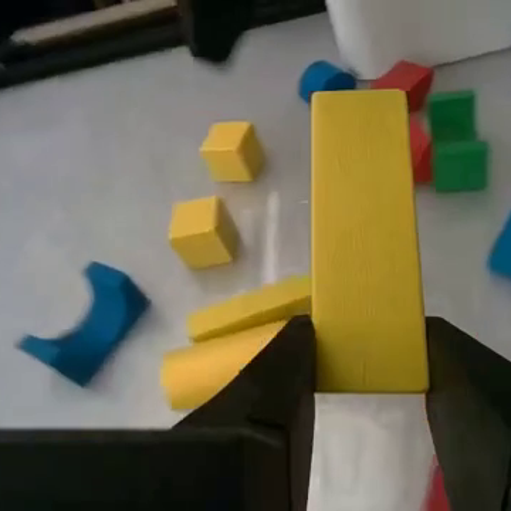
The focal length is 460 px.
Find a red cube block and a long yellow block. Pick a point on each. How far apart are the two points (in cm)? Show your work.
Red cube block: at (423, 149), depth ~ 27.5 cm
Long yellow block: at (366, 274), depth ~ 10.1 cm
Offset across the image ~ 8.8 cm
Depth offset = 27.5 - 10.1 = 17.4 cm
Distance = sqrt(offset across the image**2 + depth offset**2) = sqrt(8.8**2 + 17.4**2) = 19.5 cm
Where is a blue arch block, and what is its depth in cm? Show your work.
Location: (75, 352)
Edges: (51, 366), (126, 276)
Apparent size = sqrt((126 - 51)**2 + (366 - 276)**2) = 117 px
Actual size ~ 5.9 cm
Distance from the camera = focal length * actual size / apparent size = 460 * 5.9 / 117 = 23.2 cm
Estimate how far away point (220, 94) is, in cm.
40.9
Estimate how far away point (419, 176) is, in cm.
28.3
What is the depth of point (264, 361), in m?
0.080
